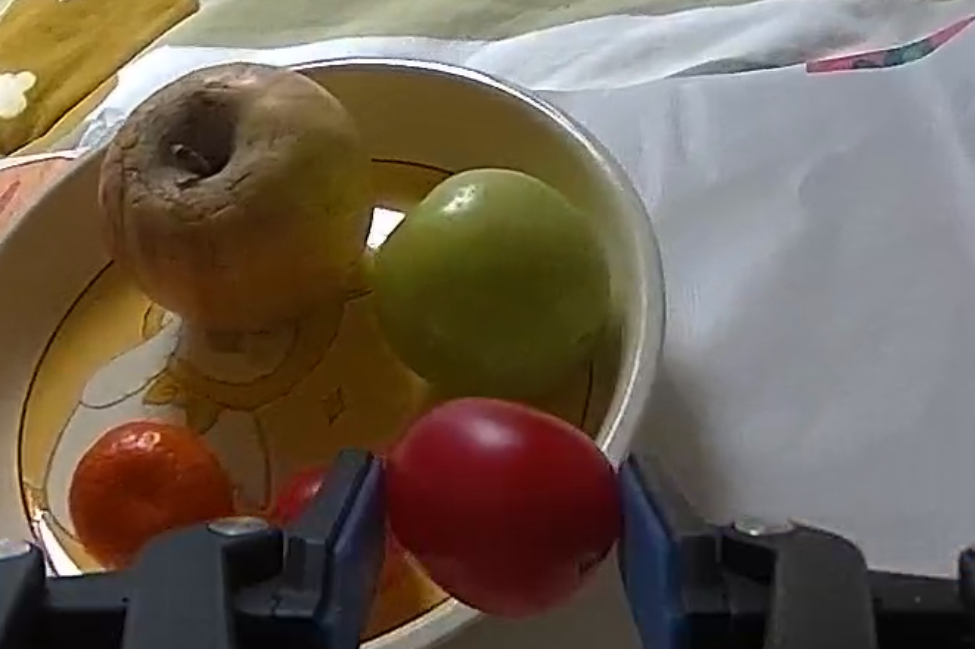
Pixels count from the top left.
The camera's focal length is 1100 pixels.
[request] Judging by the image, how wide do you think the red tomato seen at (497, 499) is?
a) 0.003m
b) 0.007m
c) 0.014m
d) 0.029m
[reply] d)
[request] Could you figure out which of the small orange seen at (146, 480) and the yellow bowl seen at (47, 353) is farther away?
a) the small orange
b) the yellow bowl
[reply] b)
